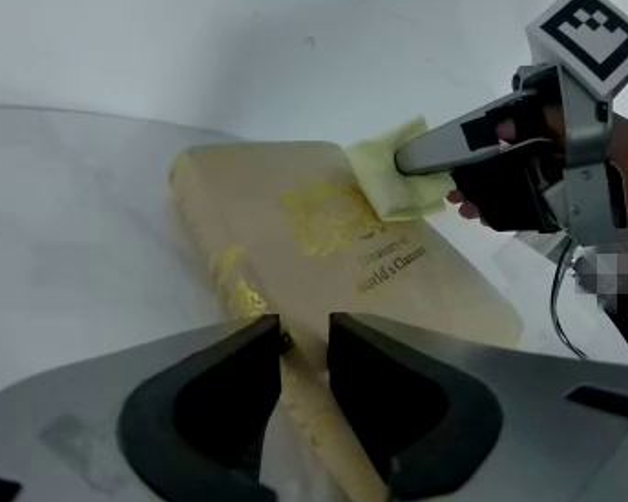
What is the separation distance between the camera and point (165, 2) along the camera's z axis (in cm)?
14.5

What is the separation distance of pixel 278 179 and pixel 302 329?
0.095 meters

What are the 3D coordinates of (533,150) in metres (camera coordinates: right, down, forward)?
(0.151, -0.059, 0.151)

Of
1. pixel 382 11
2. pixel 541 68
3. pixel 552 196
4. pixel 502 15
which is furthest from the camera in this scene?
pixel 502 15

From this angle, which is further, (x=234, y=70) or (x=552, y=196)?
(x=234, y=70)

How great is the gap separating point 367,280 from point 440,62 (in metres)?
0.306

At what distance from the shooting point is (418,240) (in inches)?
7.47

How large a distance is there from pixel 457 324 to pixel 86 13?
13.71 inches

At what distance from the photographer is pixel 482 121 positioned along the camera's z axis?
0.148 m

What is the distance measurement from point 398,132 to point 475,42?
233mm

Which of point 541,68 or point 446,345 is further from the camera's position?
point 541,68

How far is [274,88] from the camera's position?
0.243m

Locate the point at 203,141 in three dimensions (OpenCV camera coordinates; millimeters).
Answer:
(-108, -104, 240)

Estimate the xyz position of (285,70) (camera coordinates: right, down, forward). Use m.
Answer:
(-0.027, -0.177, 0.231)

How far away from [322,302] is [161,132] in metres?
0.214

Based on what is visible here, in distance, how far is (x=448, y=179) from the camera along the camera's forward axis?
193 millimetres

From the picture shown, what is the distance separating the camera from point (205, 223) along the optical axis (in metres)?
0.144

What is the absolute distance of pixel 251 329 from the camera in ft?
0.328

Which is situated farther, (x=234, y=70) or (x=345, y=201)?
(x=234, y=70)

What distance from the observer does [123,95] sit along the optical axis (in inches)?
7.66

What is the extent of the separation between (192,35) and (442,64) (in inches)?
11.69

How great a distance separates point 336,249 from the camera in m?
0.156

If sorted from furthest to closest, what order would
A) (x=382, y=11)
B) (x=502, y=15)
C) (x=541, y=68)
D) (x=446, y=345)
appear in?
(x=502, y=15)
(x=382, y=11)
(x=541, y=68)
(x=446, y=345)
